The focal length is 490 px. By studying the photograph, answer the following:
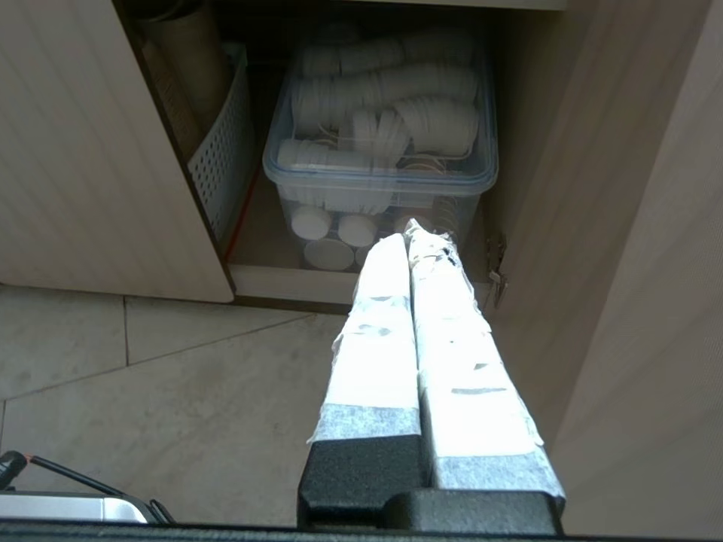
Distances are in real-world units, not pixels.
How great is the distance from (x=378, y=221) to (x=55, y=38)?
411 millimetres

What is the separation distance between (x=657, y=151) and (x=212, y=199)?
23.76 inches

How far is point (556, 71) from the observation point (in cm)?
46.3

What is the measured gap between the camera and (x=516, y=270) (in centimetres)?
58.1

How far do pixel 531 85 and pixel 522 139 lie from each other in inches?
2.41

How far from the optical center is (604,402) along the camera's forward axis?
371 mm

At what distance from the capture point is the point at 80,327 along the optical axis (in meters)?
0.821

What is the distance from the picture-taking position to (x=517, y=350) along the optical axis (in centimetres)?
57.3

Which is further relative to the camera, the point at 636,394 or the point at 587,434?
the point at 587,434

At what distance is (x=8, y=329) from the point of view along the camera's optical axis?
2.683 ft

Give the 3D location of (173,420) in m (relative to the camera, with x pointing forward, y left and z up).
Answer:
(0.724, 0.281, -0.224)

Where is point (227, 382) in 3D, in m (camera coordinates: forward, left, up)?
(0.759, 0.209, -0.175)

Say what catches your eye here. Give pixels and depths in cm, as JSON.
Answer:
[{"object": "perforated white basket", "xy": [224, 150], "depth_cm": 74.3}]

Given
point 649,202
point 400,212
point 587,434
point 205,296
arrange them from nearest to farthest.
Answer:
point 649,202, point 587,434, point 400,212, point 205,296

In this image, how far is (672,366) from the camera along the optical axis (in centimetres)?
28.3

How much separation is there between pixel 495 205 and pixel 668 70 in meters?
0.423

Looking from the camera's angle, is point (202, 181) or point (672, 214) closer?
point (672, 214)

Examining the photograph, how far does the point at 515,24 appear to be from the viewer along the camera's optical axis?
0.652m
